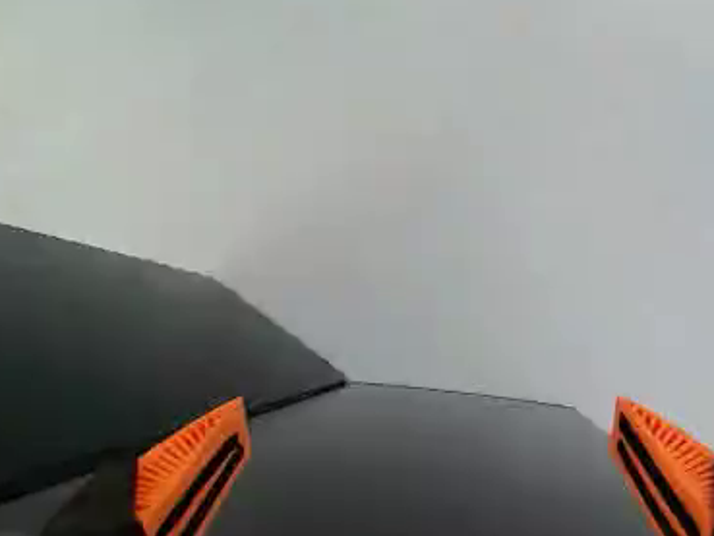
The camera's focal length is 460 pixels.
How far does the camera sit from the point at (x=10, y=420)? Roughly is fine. About 33 cm.
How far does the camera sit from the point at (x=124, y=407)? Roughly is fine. About 42 cm.
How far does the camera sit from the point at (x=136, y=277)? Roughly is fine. About 77 cm.
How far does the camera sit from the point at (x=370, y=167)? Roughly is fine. About 105 cm.
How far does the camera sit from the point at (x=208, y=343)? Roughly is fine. About 68 cm.
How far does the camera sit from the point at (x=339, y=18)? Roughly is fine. About 113 cm.
